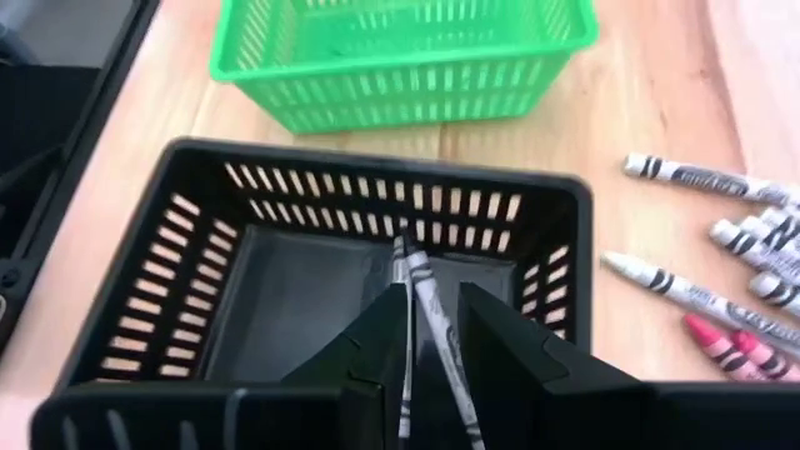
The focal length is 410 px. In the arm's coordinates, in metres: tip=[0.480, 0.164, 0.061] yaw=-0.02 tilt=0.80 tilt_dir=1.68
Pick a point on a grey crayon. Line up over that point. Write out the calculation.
Grey crayon: at (436, 321)
Where the gripper would land: (443, 328)
Gap right in the image: about -0.002 m
Gap up in the image: about 0.002 m
Image right, in the arm's axes = (cos(yaw), sin(yaw)) = (cos(-0.02), sin(-0.02)) = (1.000, -0.020)
Image up, in the arm's axes = (-sin(yaw), cos(yaw)) = (0.020, 1.000)
Move = gap right * image right + gap up * image up = -0.002 * (1.000, -0.020) + 0.002 * (0.020, 1.000) = (-0.002, 0.002) m
Target = tip + move = (0.480, 0.164) + (-0.002, 0.002) = (0.478, 0.166) m
Distance to move = sqrt((-0.002)^2 + 0.002^2) = 0.003 m
Lined up already (within 0.02 m)? 0.003 < 0.02, so yes
